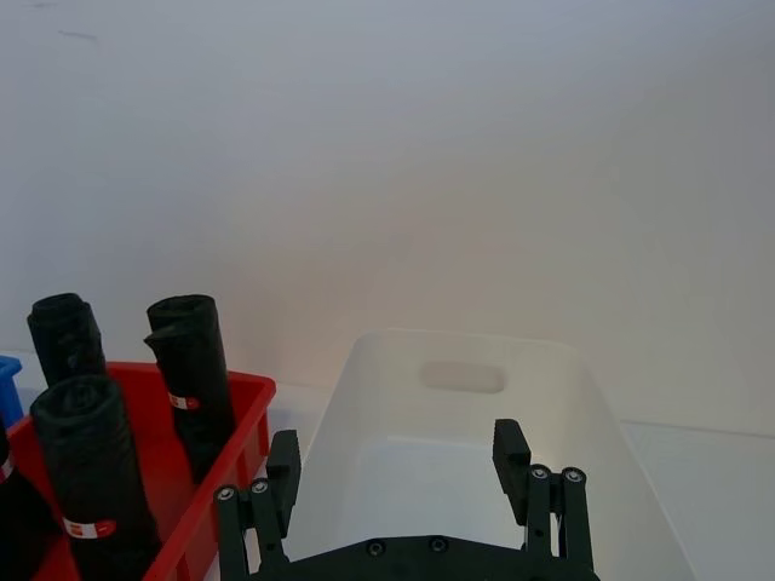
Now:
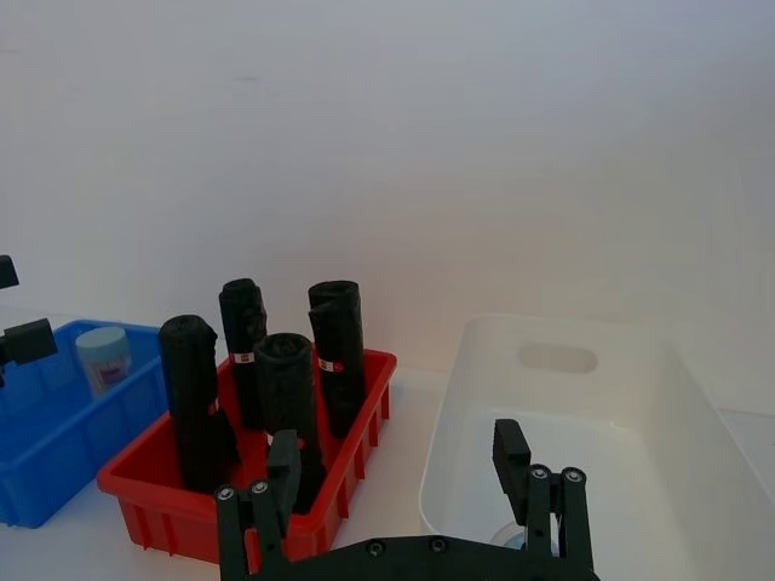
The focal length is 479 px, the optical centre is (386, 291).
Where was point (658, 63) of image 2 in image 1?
[568, 37]
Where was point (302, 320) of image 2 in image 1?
hidden
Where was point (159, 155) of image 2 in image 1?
out of view
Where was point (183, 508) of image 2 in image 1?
out of view
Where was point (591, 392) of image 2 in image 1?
[500, 414]
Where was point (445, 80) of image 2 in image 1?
[326, 47]
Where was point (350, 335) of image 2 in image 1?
[205, 364]
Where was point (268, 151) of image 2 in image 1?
[115, 130]
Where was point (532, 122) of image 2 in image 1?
[429, 102]
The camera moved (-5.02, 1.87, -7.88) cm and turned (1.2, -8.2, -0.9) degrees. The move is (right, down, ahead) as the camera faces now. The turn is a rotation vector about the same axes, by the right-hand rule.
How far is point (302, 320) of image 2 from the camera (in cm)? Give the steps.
Same point in image 1: hidden, so can't triangulate
Estimated depth: about 65.5 cm
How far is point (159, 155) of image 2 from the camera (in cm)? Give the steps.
Same point in image 1: out of view, so can't triangulate
Estimated depth: about 61.9 cm
